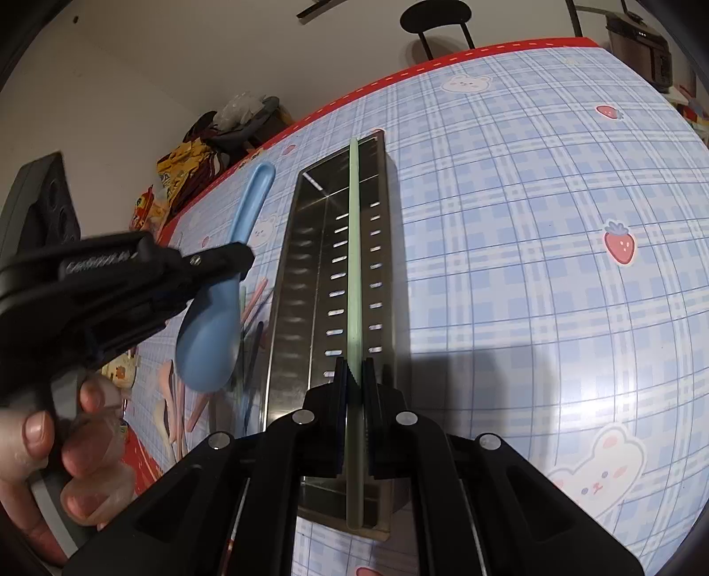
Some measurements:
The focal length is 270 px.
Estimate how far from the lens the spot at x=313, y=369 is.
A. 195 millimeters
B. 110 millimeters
A
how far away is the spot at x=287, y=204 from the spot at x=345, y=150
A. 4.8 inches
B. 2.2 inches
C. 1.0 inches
A
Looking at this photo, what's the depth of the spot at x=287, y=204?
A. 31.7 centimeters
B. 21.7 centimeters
A
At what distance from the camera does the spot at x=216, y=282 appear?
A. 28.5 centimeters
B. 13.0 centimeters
B
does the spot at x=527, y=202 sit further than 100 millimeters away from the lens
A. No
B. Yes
B
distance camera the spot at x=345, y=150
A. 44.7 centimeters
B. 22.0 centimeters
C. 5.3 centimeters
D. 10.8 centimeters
B
